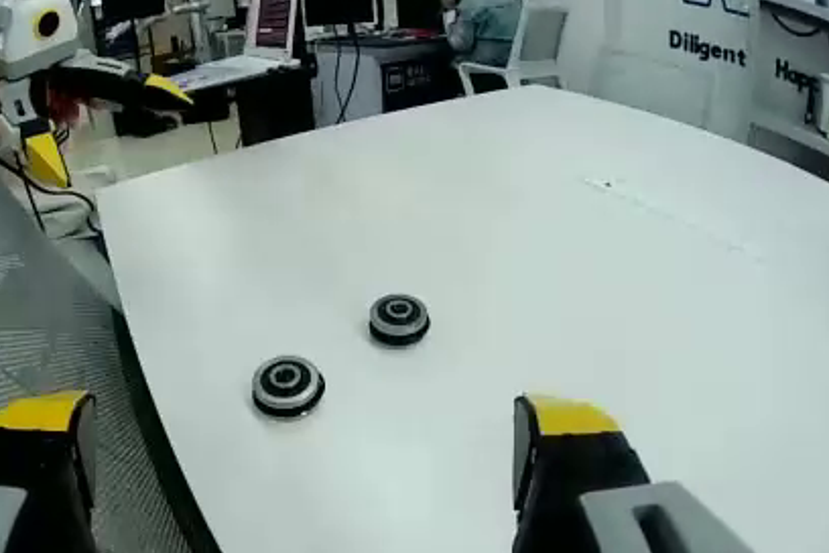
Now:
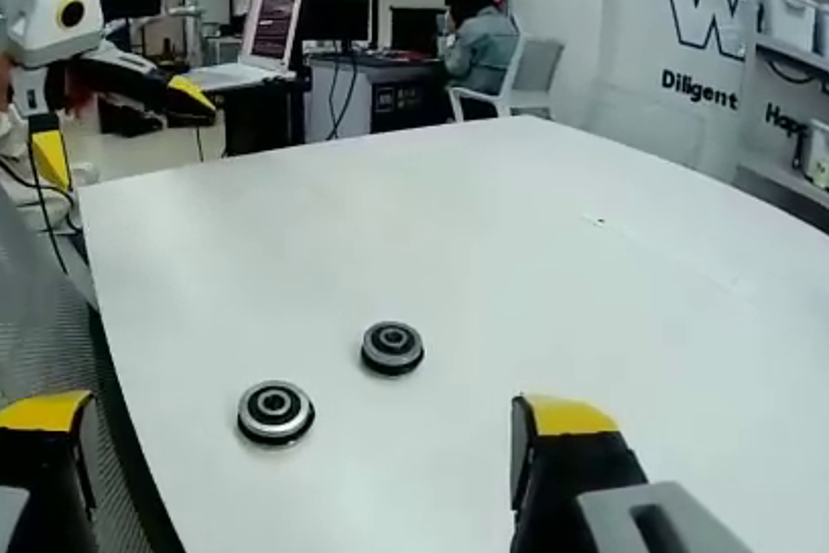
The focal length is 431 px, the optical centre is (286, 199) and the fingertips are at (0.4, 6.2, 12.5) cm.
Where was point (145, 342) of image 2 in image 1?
[164, 331]
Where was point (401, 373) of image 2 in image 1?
[407, 342]
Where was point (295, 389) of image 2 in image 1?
[305, 362]
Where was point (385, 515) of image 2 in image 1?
[395, 482]
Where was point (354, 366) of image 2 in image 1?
[362, 338]
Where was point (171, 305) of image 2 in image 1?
[186, 291]
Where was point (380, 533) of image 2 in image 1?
[392, 501]
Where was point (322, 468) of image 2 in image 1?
[333, 437]
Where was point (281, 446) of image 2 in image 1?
[293, 417]
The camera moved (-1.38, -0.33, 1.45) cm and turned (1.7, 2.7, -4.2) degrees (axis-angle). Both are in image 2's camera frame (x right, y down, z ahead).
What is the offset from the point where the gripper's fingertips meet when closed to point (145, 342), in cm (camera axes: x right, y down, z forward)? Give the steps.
In image 1: (164, 331)
Lens distortion: too large to triangulate
Depth by eye ≈ 30.6 cm
Right of the camera ≈ -10.8 cm
Down from the camera ≈ 11.0 cm
From the fingertips = (right, down, depth) - fingertips = (-10.8, 11.0, 30.6) - (0.4, 6.2, 12.5) = (-11.2, 4.8, 18.1) cm
Between the fingers? no
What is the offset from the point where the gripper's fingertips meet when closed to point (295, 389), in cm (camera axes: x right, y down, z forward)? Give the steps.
In image 1: (305, 362)
Lens distortion: small
With the camera's turn undone = (305, 362) rotated by (-1.7, -2.7, 4.2) degrees = (272, 377)
Parallax in x = 272 - 295 = -23 px
Pixels from centre = 272 - 286 = -14 px
Depth = (focal length × move right - pixels from centre × move ahead) / parallax = (431 × (-1.38) - (-14) × 1.45) / (-23) = (-594.78 - (-20.3)) / (-23) = -574.48 / (-23) = 25.0 cm
Right of the camera ≈ 0.6 cm
Down from the camera ≈ 11.8 cm
From the fingertips = (right, down, depth) - fingertips = (0.6, 11.8, 25.0) - (0.4, 6.2, 12.5) = (0.2, 5.6, 12.5) cm
Between the fingers? no
